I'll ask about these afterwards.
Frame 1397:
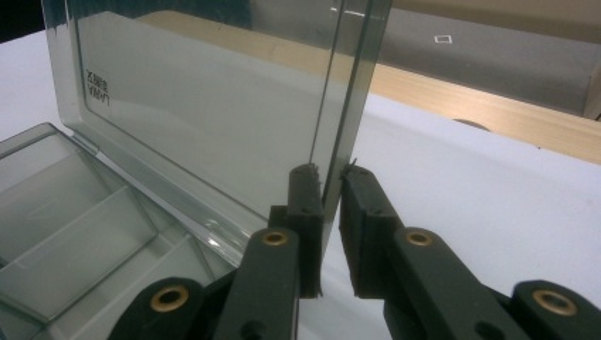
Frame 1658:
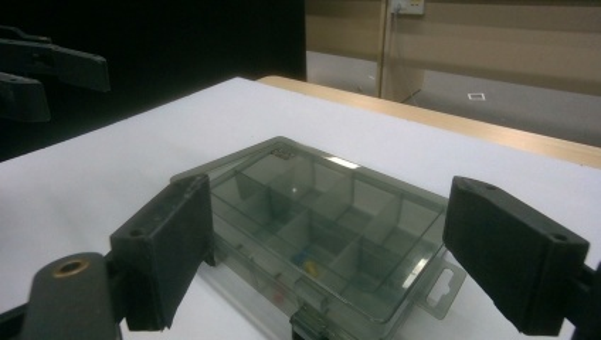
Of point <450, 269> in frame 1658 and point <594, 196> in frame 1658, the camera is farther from point <594, 196> in frame 1658.
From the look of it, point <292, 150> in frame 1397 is 4.5 inches from the camera.
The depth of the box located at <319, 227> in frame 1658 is 9.7 inches.
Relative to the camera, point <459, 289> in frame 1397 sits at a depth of 2.1 inches.
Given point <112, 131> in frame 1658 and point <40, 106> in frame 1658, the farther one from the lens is point <112, 131> in frame 1658.
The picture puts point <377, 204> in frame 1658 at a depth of 11.0 inches.
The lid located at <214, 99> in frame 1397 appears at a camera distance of 5.2 inches.
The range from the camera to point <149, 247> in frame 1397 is 6.6 inches.
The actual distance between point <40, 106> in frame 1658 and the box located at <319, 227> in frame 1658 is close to 7.8 inches.
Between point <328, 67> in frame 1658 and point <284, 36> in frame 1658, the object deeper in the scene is point <328, 67> in frame 1658.
